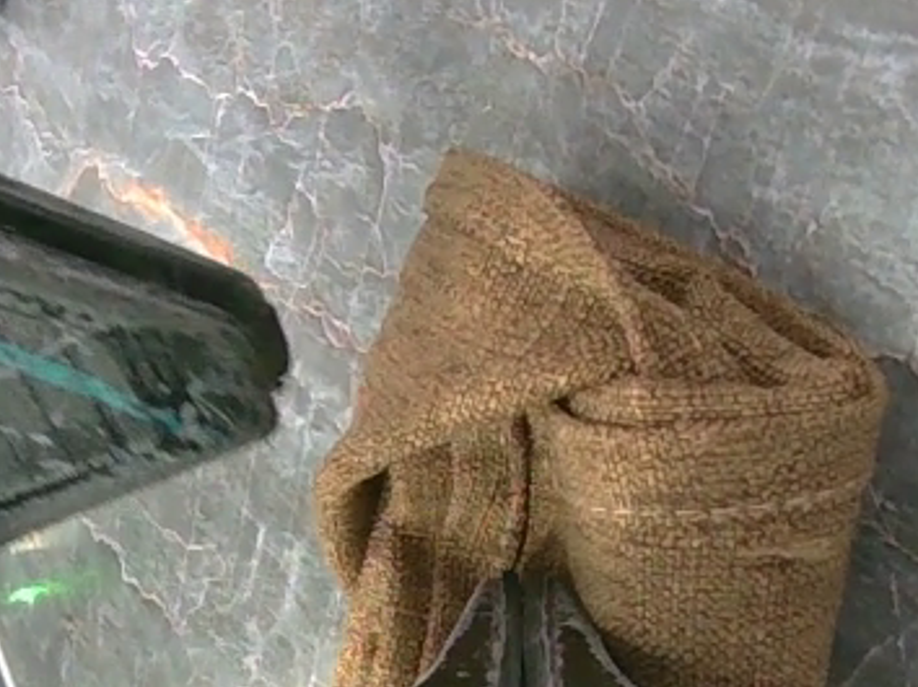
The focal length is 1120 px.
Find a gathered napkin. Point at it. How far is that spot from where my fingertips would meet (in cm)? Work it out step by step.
Where the fingertips would meet: pixel (527, 599), depth ≈ 15.0 cm
Gathered napkin: pixel (615, 429), depth ≈ 11.3 cm
Ahead = object depth − fingertip depth = 11.3 − 15.0 = -3.7 cm
Right of the fingertips ≈ 0.9 cm
Down from the fingertips ≈ -2.1 cm
Total distance = √(ahead² + right² + down²) = √((-3.7)² + 0.9² + (-2.1)²) = 4.3 cm
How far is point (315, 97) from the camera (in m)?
0.202
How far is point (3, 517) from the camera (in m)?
0.114
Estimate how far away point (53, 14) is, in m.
0.281
